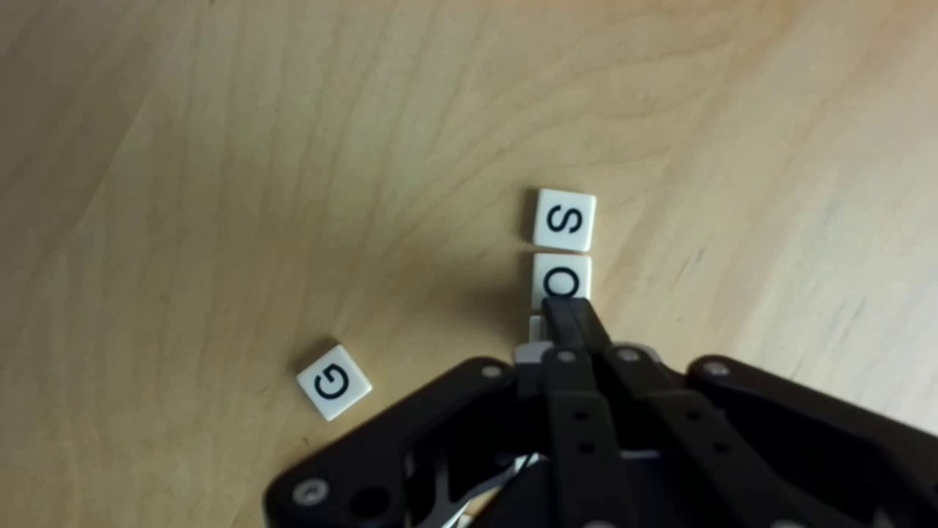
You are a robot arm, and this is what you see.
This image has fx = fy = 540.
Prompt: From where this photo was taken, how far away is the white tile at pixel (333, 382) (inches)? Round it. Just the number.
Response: 7

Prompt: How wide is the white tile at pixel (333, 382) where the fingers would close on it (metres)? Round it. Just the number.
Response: 0.02

